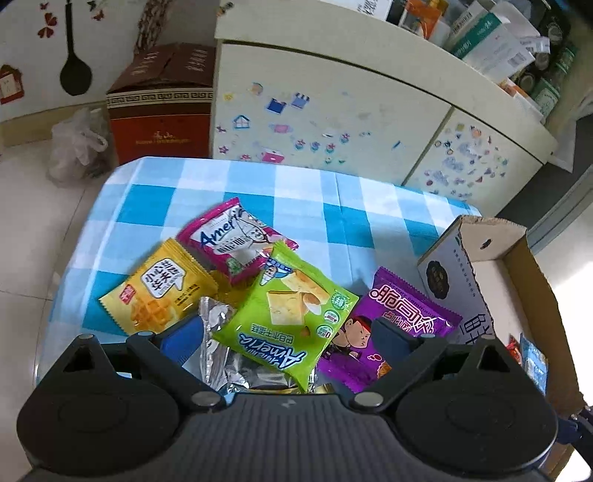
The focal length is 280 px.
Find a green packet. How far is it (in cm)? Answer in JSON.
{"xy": [293, 310], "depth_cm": 16.9}
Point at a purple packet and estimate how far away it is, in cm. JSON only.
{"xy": [351, 359], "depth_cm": 18.6}
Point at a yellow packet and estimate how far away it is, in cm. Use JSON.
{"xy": [169, 283], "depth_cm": 20.1}
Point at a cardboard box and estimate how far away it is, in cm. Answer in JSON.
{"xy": [159, 102], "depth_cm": 38.1}
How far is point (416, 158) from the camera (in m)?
0.316
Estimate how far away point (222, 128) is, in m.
0.272
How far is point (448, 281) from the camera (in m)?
0.232
